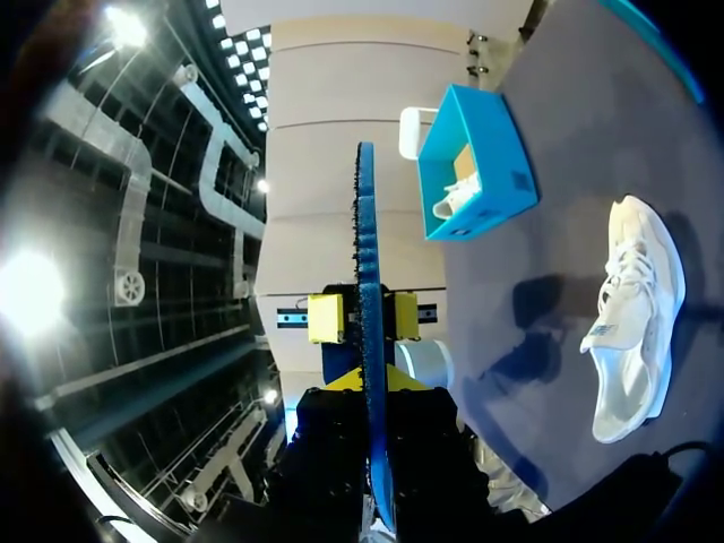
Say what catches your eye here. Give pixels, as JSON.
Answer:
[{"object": "insole", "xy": [365, 248]}]

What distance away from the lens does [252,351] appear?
624.8 cm

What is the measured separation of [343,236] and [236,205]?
17.784ft

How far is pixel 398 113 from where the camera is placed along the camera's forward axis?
1661 millimetres

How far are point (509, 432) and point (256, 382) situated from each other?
25.356ft

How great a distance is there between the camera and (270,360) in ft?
21.41

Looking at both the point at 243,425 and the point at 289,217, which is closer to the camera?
the point at 289,217

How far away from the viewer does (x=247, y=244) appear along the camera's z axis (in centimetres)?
623.0

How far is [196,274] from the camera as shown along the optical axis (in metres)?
4.40

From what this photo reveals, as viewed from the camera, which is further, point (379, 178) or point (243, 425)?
point (243, 425)

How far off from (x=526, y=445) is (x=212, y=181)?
6.51 metres

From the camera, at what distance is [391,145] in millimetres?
1763

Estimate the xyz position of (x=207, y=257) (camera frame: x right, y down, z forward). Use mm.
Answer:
(-4169, -516, 4728)

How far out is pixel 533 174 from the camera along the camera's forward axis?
1.243 ft

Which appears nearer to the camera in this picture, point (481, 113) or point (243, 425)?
point (481, 113)

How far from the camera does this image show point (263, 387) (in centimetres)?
628.0

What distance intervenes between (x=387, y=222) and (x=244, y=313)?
6.00 meters

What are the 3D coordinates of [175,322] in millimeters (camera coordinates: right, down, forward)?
(-4446, 978, 3766)
